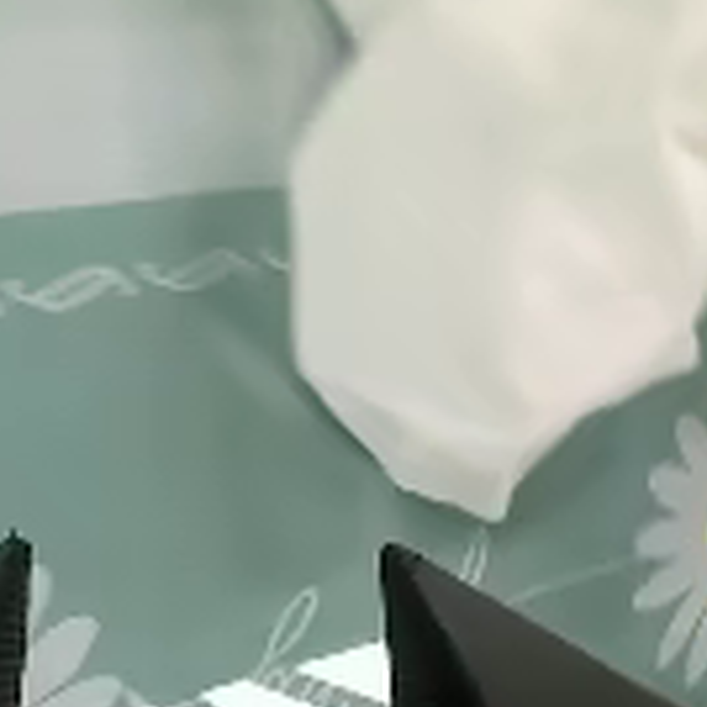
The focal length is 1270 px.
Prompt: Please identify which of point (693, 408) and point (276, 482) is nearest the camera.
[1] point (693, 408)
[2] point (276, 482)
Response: [2]

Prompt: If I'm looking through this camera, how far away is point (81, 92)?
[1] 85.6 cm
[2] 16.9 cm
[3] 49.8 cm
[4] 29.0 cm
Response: [4]

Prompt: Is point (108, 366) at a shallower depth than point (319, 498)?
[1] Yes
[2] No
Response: [1]

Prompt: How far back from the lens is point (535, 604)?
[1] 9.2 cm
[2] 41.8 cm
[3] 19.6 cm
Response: [2]

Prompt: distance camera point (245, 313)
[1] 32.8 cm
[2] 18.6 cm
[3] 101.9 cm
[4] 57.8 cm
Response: [1]

